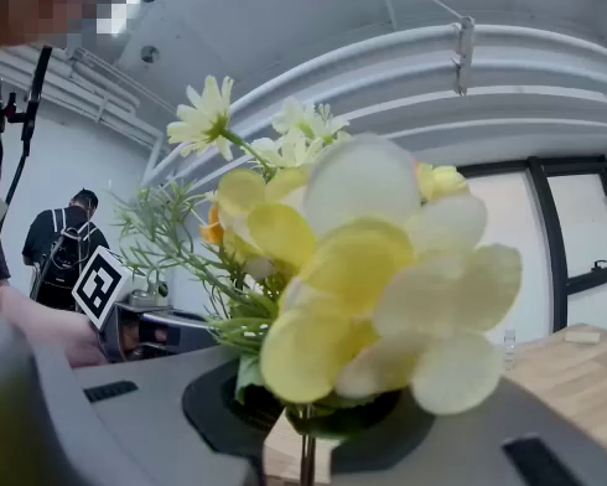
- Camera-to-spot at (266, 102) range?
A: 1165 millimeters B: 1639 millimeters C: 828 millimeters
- C
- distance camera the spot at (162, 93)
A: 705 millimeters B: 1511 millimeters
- B
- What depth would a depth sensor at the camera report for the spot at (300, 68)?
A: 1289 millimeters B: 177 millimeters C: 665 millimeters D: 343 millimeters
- C
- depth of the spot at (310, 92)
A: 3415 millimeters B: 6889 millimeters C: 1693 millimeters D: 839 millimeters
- D
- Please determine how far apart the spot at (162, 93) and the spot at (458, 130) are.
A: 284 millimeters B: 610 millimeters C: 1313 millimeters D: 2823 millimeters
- D
